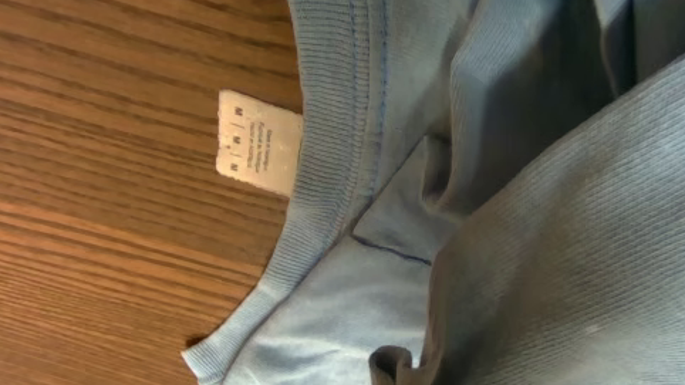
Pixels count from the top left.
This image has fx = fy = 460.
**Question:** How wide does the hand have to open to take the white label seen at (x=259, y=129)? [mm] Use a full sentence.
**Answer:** The white label seen at (x=259, y=129) is roughly 23 millimetres across.

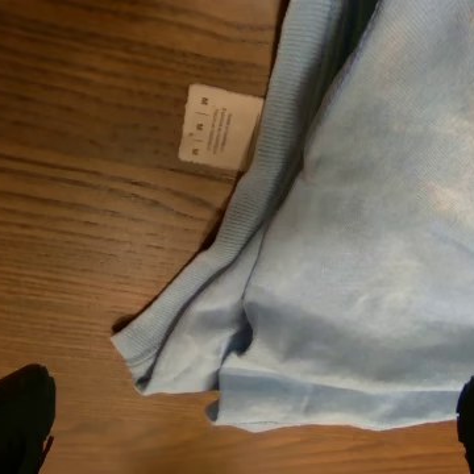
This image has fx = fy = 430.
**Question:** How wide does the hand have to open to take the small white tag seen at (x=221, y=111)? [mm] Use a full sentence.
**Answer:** The small white tag seen at (x=221, y=111) is roughly 23 millimetres across.

